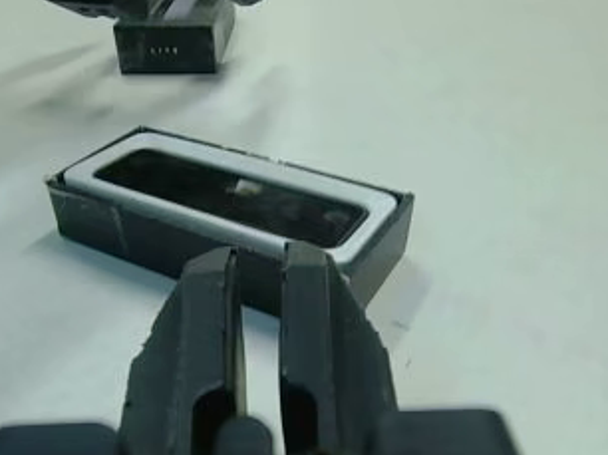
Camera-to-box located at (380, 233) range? 166 millimetres
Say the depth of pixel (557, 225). 207 millimetres
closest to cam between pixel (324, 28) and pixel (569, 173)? pixel (569, 173)
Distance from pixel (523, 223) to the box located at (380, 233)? 68 millimetres
